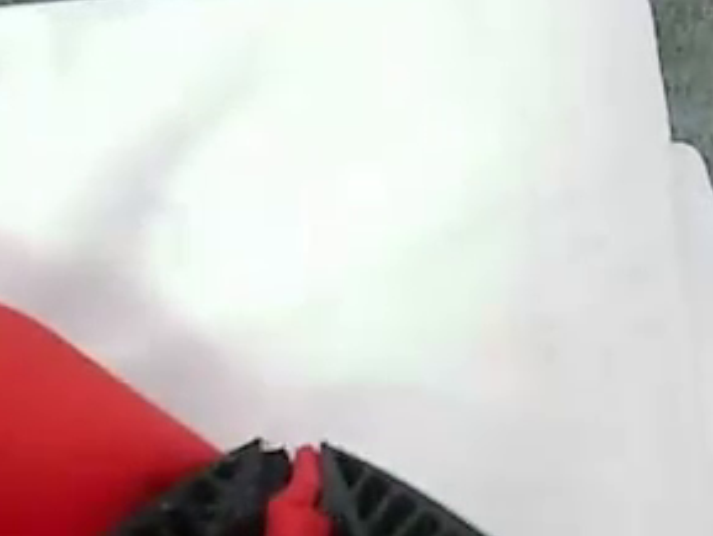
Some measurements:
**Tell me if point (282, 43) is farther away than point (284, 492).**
yes

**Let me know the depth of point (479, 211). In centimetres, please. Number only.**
15.9

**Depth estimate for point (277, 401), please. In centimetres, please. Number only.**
14.7

